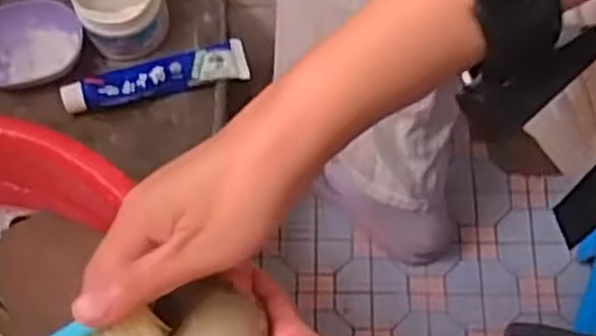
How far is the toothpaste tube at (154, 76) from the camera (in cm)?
69.4
